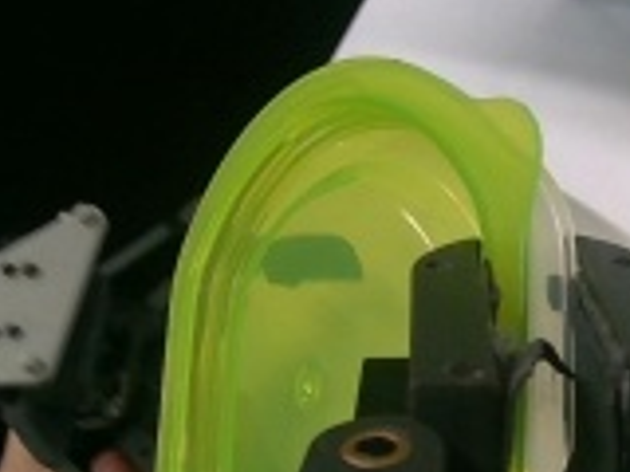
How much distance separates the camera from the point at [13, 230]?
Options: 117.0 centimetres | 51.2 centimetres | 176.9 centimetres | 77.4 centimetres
117.0 centimetres
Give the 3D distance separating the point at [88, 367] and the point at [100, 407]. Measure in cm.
1.5 centimetres
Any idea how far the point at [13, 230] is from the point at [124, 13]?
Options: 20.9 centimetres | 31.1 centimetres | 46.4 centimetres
31.1 centimetres
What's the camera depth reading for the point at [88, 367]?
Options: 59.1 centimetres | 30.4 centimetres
30.4 centimetres
